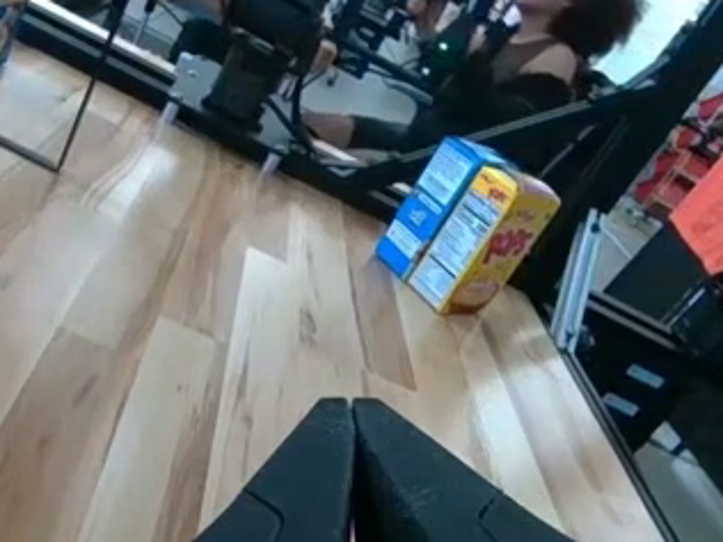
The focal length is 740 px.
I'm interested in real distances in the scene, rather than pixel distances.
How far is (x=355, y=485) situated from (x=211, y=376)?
0.31 metres

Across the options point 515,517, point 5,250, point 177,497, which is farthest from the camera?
point 5,250

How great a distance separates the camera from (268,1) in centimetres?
65.9

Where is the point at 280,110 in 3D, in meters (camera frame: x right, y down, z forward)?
(-0.082, -0.159, 0.741)

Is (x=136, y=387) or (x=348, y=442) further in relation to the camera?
(x=136, y=387)

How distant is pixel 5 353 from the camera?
1.036ft

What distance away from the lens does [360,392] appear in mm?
457

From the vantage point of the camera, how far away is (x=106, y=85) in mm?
689

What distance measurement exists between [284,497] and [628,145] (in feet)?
2.49

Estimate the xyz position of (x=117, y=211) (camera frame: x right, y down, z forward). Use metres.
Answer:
(-0.164, -0.040, 0.488)

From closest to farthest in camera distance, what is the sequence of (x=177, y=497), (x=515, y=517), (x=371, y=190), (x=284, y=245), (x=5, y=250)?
(x=515, y=517) → (x=177, y=497) → (x=5, y=250) → (x=284, y=245) → (x=371, y=190)

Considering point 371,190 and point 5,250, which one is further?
point 371,190

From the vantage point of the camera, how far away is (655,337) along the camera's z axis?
2.882 ft

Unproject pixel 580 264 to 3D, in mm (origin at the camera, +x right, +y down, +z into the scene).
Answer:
(223, -6, 791)

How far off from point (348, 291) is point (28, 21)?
39.9cm

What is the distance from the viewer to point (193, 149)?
26.21 inches

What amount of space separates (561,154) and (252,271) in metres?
0.39

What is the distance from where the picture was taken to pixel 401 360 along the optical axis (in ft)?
1.72

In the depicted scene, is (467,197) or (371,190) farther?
(371,190)

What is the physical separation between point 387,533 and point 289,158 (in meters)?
0.68

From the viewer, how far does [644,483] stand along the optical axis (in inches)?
22.09

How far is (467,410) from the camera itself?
51.2 centimetres

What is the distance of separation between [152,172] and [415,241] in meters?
0.23
